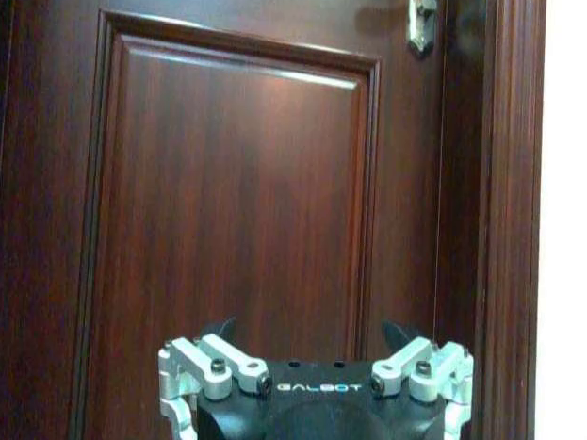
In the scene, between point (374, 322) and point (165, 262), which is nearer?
point (165, 262)

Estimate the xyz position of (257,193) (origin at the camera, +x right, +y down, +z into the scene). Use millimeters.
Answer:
(-58, -32, 501)

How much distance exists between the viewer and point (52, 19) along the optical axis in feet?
1.515

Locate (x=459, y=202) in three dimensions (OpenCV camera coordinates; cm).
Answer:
(26.1, -2.1, 48.1)

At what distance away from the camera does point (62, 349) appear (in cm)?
45.4

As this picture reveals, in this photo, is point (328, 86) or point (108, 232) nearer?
point (108, 232)

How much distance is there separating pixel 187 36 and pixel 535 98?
1.708 ft

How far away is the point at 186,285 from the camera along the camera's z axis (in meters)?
0.482

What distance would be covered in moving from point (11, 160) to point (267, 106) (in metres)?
0.379

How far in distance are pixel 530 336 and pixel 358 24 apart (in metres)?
0.442

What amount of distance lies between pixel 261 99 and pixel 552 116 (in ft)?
1.462

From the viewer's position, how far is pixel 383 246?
523mm

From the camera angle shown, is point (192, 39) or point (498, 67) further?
point (192, 39)

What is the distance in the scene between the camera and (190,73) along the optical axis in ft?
1.617

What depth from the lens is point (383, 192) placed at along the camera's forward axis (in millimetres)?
526

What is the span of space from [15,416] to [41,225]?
8.27 inches

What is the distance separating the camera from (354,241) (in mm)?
521

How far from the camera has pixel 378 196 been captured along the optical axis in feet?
1.722

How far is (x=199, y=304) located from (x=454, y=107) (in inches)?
18.89

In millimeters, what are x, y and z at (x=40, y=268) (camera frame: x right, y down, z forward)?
(-375, 55, 452)

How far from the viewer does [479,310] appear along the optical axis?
425mm
